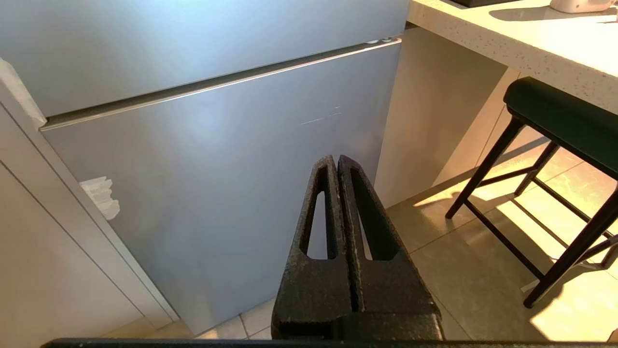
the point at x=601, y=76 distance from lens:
0.39 meters.
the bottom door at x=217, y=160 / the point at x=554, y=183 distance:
1.55 meters.
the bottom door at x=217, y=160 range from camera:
0.57 meters.
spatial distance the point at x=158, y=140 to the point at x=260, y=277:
0.55 meters.
